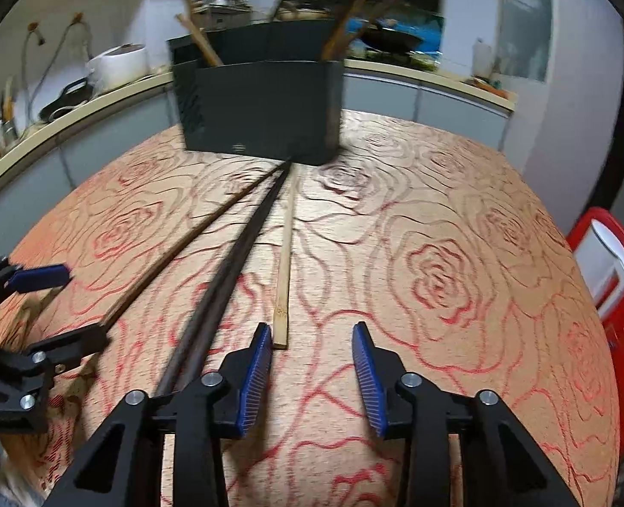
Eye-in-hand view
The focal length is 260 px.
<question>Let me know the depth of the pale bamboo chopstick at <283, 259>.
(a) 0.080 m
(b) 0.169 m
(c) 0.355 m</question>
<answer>(b)</answer>
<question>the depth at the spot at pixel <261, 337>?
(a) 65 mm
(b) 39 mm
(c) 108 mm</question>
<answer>(c)</answer>
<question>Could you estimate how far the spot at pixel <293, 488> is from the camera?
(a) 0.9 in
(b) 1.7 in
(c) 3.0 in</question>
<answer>(c)</answer>
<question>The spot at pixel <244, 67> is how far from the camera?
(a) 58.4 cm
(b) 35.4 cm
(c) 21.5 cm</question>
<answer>(c)</answer>
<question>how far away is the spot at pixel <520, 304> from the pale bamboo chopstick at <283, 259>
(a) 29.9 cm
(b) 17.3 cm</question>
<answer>(b)</answer>
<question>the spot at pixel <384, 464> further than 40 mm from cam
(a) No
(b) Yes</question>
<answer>(b)</answer>
